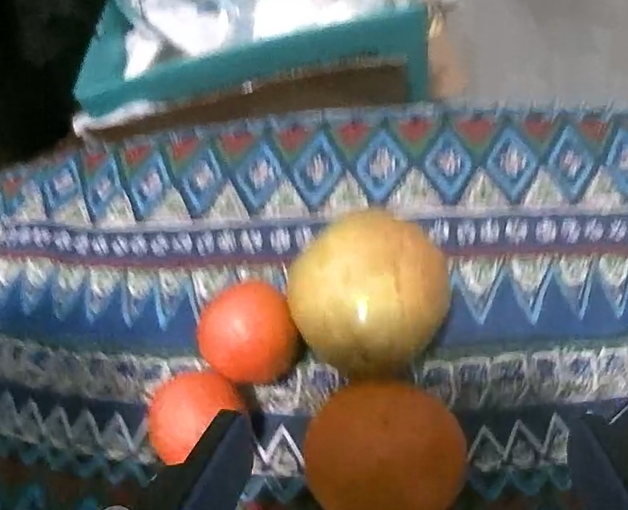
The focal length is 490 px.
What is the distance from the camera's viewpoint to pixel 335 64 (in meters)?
0.441

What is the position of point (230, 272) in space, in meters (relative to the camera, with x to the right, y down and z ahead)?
(-0.046, 0.009, 0.268)

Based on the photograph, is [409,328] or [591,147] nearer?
[409,328]

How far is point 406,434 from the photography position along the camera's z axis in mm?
162

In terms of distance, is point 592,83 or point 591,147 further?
point 592,83

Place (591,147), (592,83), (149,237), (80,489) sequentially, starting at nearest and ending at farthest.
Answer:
(80,489), (591,147), (149,237), (592,83)

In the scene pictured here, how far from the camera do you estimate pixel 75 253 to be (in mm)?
285

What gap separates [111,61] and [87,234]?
1.030ft

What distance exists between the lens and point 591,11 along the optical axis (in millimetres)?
977

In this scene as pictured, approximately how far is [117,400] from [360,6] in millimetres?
388

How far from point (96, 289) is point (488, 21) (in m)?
1.034

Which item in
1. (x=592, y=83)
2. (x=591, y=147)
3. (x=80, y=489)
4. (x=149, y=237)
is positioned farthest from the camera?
(x=592, y=83)

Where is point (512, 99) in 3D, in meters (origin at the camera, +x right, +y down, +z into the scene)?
(0.353, -0.293, 0.829)

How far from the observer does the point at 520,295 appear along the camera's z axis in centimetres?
23.2

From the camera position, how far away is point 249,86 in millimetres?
449

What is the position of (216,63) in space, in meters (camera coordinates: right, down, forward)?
(-0.094, -0.174, 0.426)

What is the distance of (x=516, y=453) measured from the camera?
0.636 feet

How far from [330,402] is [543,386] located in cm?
10.3

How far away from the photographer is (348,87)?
46.5cm

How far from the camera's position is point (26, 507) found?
0.202 meters

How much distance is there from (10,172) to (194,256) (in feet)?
0.700

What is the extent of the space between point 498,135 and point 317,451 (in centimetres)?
19.8
